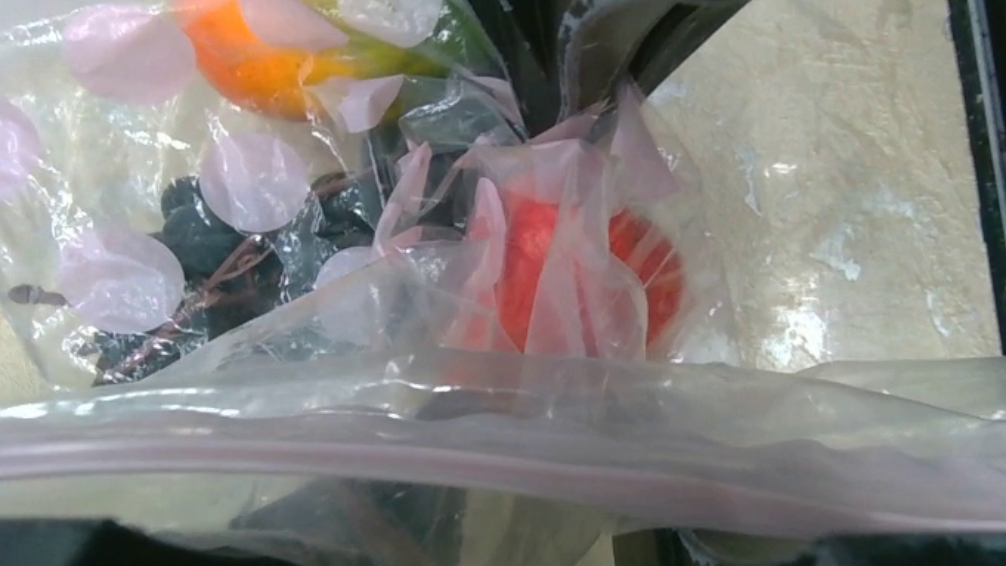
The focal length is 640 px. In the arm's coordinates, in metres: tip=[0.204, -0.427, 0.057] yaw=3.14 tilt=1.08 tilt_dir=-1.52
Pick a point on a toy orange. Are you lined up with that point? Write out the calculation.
Toy orange: at (265, 73)
Spot straight below the gripper: (539, 403)
Gap right in the picture ≈ -0.070 m
Gap up in the picture ≈ 0.082 m
Picture right, in the arm's axes = (cos(yaw), sin(yaw)) = (cos(3.14), sin(3.14)) = (-1.000, 0.002)
Picture up, in the arm's axes = (-sin(yaw), cos(yaw)) = (-0.002, -1.000)
Move = gap right * picture right + gap up * picture up = -0.070 * (-1.000, 0.002) + 0.082 * (-0.002, -1.000) = (0.070, -0.082) m
New position = tip + move = (0.204, -0.427) + (0.070, -0.082) = (0.274, -0.509) m
Length of the move = sqrt(0.070^2 + (-0.082)^2) = 0.108 m
Lined up (within 0.02 m)? 0.108 >= 0.02, so no
